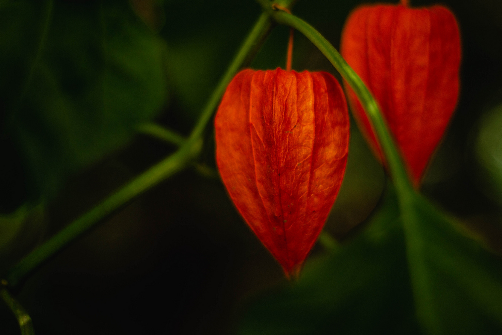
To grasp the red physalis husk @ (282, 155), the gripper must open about 3.2 centimeters.
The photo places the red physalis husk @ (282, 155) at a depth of 13.8 centimeters.
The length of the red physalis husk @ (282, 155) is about 5.2 centimeters.
